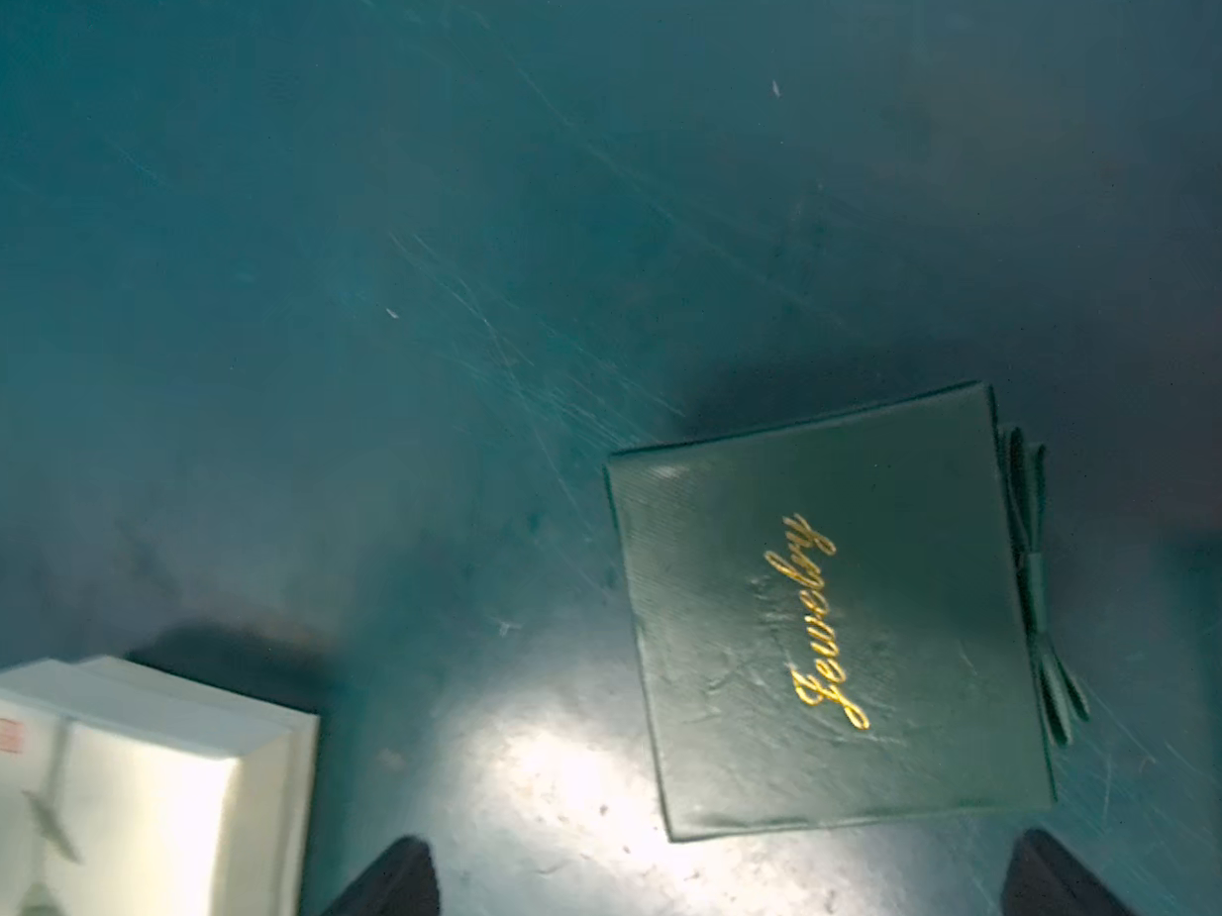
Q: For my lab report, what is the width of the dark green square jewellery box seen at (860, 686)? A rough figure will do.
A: 0.09 meters
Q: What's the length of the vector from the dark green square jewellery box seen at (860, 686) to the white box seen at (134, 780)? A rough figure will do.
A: 0.20 meters
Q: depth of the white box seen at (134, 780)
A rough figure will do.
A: 0.18 meters
